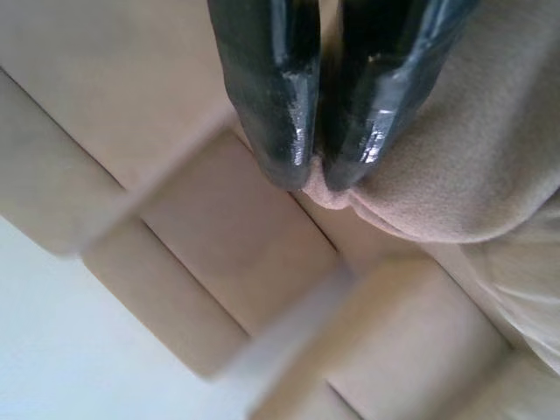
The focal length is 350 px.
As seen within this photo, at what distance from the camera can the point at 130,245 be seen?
1.018m

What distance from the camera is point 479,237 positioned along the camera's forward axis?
0.335ft

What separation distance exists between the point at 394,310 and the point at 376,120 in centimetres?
84.8

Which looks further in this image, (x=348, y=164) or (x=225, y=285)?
(x=225, y=285)

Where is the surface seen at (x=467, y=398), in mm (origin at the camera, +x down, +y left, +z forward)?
(450, -463, 839)

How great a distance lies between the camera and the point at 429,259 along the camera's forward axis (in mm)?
855

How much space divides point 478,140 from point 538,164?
0.016 meters

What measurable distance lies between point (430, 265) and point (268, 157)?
2.864 ft

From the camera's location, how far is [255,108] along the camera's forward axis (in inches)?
2.42

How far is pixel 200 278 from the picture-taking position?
3.504 feet

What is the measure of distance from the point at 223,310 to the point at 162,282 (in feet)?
0.680

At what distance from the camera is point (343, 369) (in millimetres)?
828

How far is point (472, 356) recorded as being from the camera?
862 mm

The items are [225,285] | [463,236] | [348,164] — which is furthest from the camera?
[225,285]

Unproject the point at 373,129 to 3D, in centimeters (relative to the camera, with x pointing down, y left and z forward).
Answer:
(-1.6, -1.7, 6.4)

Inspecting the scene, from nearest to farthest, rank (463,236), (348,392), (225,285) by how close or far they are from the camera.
(463,236)
(348,392)
(225,285)

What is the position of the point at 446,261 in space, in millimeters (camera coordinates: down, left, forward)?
(111, -404, 830)

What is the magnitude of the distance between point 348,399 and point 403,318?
23.7 cm

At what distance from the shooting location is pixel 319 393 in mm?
826

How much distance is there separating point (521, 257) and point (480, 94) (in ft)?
0.215

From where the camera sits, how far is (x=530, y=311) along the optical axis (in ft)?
0.435

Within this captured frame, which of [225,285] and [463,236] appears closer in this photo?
[463,236]

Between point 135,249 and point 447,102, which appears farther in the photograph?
point 135,249
